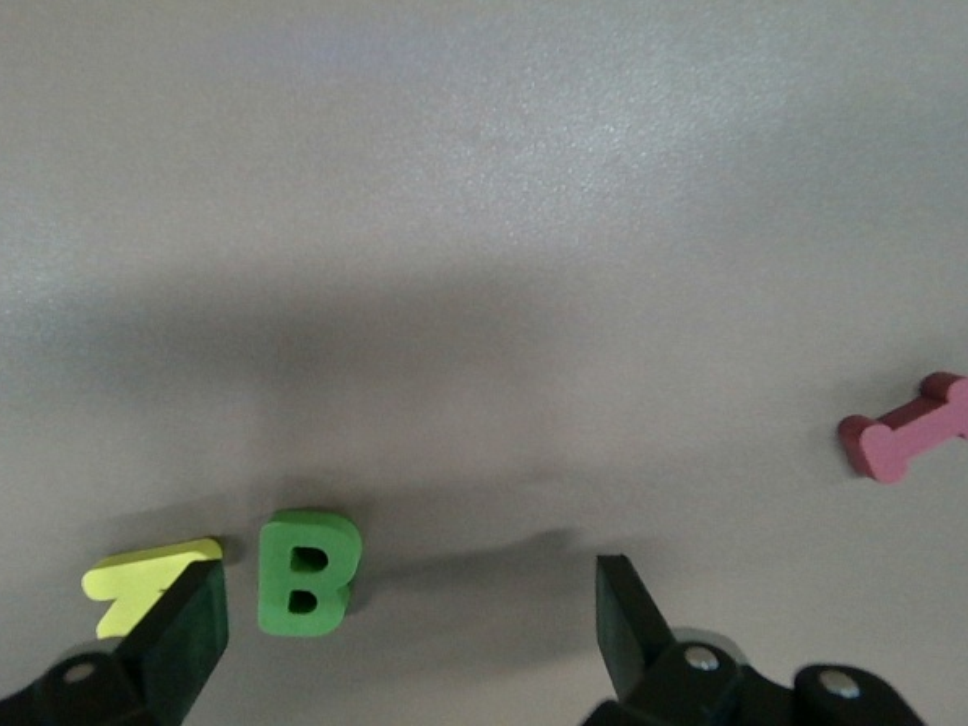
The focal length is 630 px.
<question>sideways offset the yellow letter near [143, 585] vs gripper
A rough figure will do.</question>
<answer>My estimate is 7 cm to the left.</answer>
